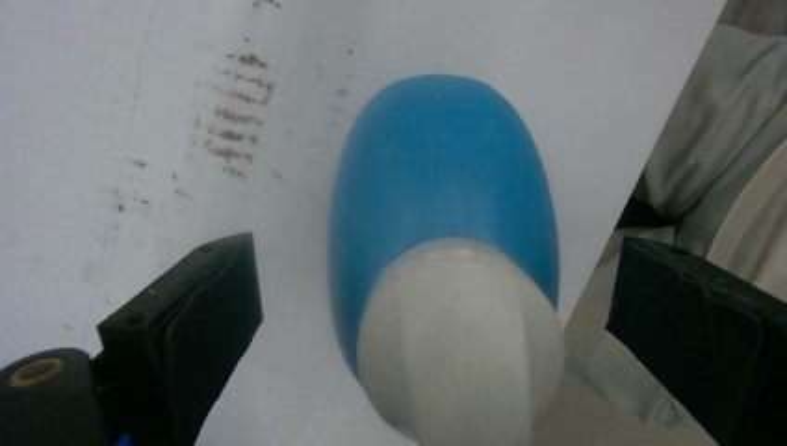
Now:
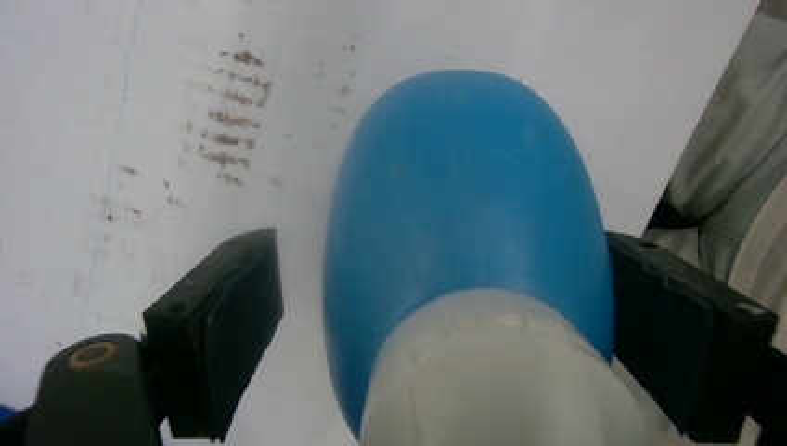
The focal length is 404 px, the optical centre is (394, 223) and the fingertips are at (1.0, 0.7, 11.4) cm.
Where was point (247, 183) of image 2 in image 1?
[250, 176]
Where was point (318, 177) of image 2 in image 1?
[316, 171]
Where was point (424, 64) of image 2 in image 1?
[414, 68]
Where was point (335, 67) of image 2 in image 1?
[333, 70]
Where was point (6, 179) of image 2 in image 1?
[21, 170]
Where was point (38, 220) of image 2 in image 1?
[51, 209]
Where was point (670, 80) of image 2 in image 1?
[640, 86]
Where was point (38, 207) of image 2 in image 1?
[51, 196]
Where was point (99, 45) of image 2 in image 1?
[113, 46]
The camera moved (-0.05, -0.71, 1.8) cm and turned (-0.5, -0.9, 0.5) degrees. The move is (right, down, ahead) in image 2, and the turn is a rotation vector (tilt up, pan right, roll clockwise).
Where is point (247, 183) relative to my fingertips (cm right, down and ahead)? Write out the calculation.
In image 1: (250, 176)
Lens distortion: small
With the camera's turn undone = (250, 176) rotated by (0.5, 0.9, -0.5) degrees = (257, 174)
Shift in x = 257 - 247 = 10 px
Pixels from centre = 257 - 394 = -137 px
Depth = (focal length × move right - pixels from centre × move ahead) / shift = (404 × (-0.05) - (-137) × 1.8) / 10 = (-20.2 - (-246.6)) / 10 = 226.4 / 10 = 22.6 cm
Right of the camera = (x - centre x) × depth / focal length = (247 - 394) × 22.6 / 404 = -8.2 cm
Down from the camera = (y - centre y) × depth / focal length = (183 - 223) × 22.6 / 404 = -2.2 cm
Offset = (right, down, depth) - fingertips = (-8.2, -2.2, 22.6) - (1.0, 0.7, 11.4) = (-9.2, -2.9, 11.2) cm
Is that point where the fingertips would close? no
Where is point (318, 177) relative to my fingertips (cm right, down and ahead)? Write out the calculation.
In image 1: (316, 171)
Lens distortion: small
With the camera's turn undone = (316, 171) rotated by (0.5, 0.9, -0.5) degrees = (322, 168)
Shift in y = 168 - 177 = -9 px, too small to triangulate
Depth by eye ≈ 22.6 cm
Right of the camera = (x - centre x) × depth / focal length = (318 - 394) × 22.6 / 404 = -4.3 cm
Down from the camera = (y - centre y) × depth / focal length = (177 - 223) × 22.6 / 404 = -2.6 cm
Offset = (right, down, depth) - fingertips = (-4.3, -2.6, 22.6) - (1.0, 0.7, 11.4) = (-5.3, -3.3, 11.2) cm
Is that point where the fingertips would close? no
